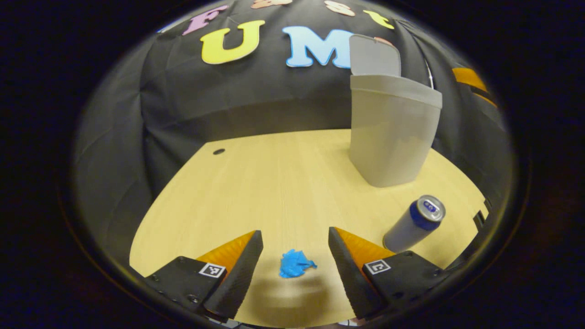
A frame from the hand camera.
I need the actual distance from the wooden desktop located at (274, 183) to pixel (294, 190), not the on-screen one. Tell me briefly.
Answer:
Best guess: 63 millimeters.
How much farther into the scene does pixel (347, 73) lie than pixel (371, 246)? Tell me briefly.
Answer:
I'd say 474 millimeters.
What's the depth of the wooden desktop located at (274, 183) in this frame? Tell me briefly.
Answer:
About 386 millimeters from the camera.
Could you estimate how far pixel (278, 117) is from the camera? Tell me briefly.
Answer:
Roughly 710 millimeters from the viewpoint.
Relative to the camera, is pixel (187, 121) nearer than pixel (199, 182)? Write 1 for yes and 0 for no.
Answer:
0
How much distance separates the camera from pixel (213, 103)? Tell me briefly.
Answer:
Maybe 618 millimeters.
